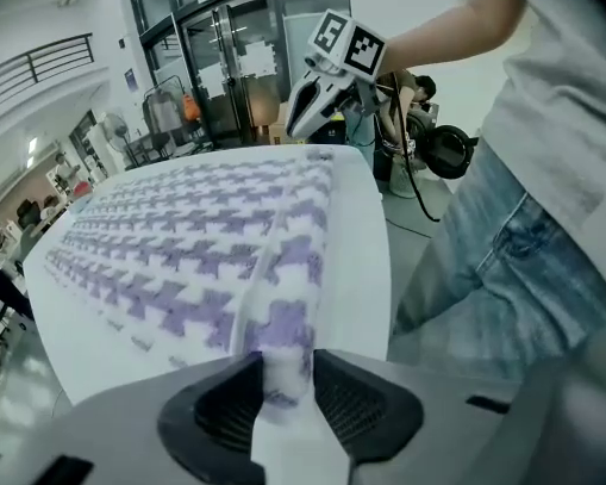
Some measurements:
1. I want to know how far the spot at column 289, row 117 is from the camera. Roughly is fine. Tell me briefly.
Looks like 0.26 m.
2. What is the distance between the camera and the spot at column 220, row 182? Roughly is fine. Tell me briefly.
Looks like 0.25 m.
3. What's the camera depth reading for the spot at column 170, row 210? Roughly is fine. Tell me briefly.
Estimated at 0.22 m.
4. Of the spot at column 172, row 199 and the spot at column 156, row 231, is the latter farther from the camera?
No
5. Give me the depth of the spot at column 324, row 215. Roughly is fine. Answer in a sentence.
I'd say 0.18 m.
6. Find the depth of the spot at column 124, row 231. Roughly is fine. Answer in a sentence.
It's about 0.19 m away.
